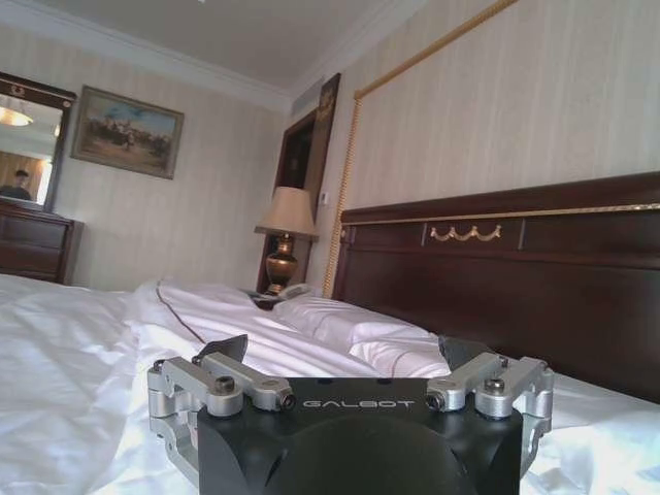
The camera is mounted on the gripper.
Question: Compute the norm of the vector from the point at x=104, y=15 to the point at x=295, y=291.
A) 2.68 metres B) 1.74 metres C) 1.13 metres D) 0.74 metres
Answer: A

Question: How far into the scene is the point at x=77, y=122, counting from the camera?
A) 6.00 metres B) 3.27 metres
Answer: B

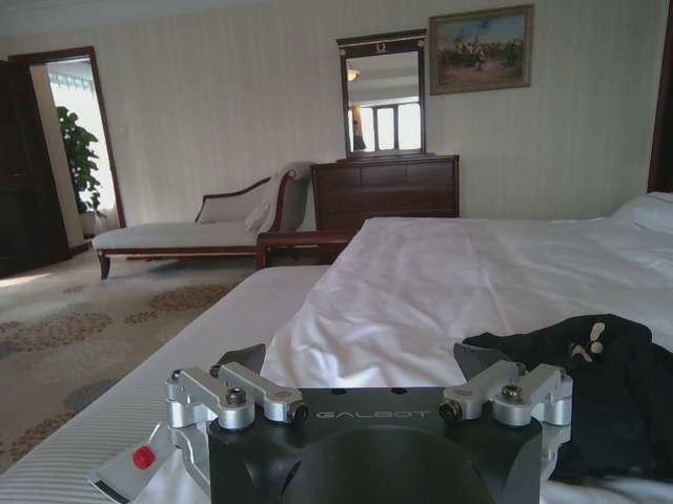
Question: Compute the norm of the vector from the point at x=602, y=396 to the point at x=125, y=163.
A) 2.27 metres B) 4.50 metres
Answer: B

Question: How far into the scene is the point at x=125, y=163, counting from the camera?
A) 6.45 metres B) 10.19 metres C) 4.08 metres D) 2.58 metres
Answer: C

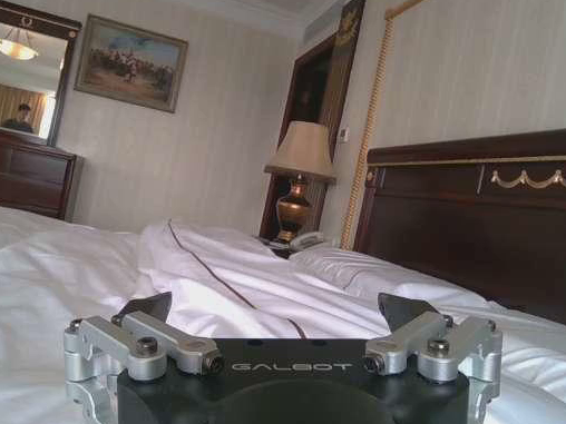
Question: Compute the norm of the vector from the point at x=457, y=276 to the point at x=74, y=42.
A) 3.16 metres B) 2.15 metres
Answer: A

Question: How far into the scene is the point at x=457, y=276, counting from the camera?
A) 2.72 metres B) 1.55 metres C) 4.77 metres D) 0.88 metres
Answer: B

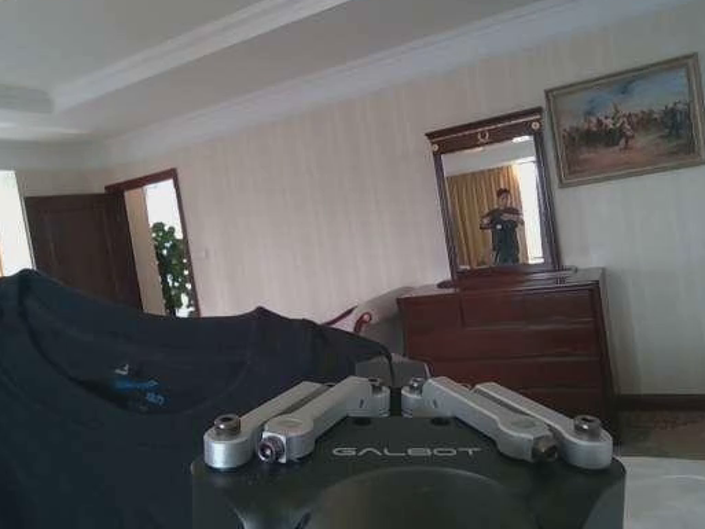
Question: Compute the norm of the vector from the point at x=399, y=150 to the point at x=238, y=186.
A) 4.95 metres B) 1.43 metres C) 2.66 metres D) 9.19 metres
Answer: B

Question: How far into the scene is the point at x=238, y=186, counting from the camera?
A) 4.37 metres B) 2.20 metres C) 1.11 metres
Answer: A

